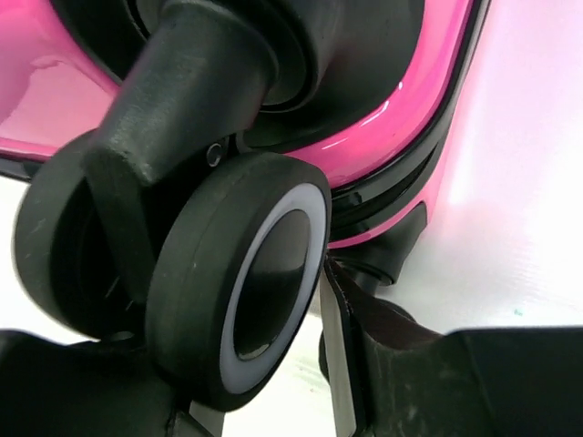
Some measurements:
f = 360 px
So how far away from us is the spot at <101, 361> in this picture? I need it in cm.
4.2 cm
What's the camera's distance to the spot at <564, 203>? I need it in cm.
21.4 cm
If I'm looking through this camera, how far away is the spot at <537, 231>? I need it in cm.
21.3 cm
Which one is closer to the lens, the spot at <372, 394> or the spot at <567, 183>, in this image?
the spot at <372, 394>
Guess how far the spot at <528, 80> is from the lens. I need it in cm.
26.0 cm
